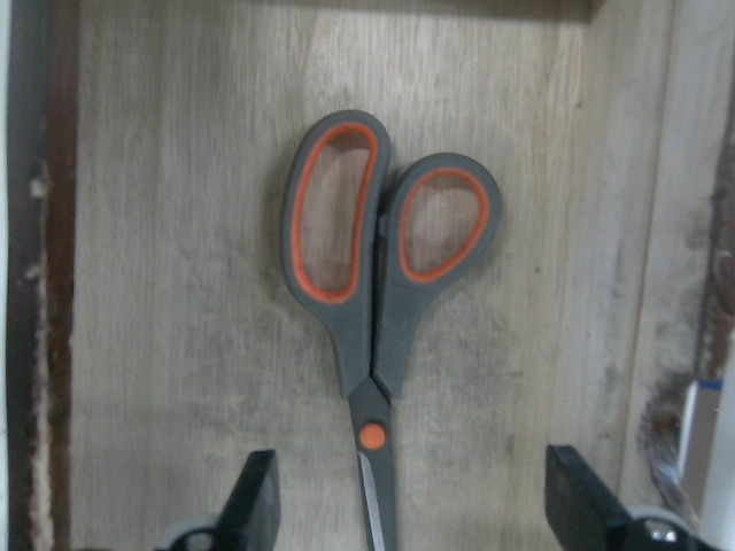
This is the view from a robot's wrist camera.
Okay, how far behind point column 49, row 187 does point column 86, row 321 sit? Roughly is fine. by 87 mm
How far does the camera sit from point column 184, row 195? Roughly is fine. Roughly 195 mm.
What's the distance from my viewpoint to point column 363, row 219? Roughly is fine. I'd estimate 188 mm.
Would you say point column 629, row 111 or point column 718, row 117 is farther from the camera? I'd go with point column 629, row 111.
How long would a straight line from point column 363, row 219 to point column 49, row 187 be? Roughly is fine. Estimated: 100 mm.
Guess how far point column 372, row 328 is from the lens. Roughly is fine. Looks like 200 mm.
